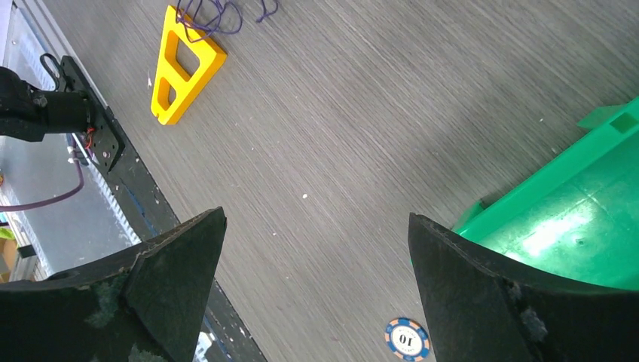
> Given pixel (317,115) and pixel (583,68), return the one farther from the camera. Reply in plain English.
The more distant is pixel (317,115).
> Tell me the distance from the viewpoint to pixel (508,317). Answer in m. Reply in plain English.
Pixel (508,317) sits about 0.071 meters away.
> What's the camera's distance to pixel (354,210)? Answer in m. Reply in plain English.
Depth: 0.299 meters.
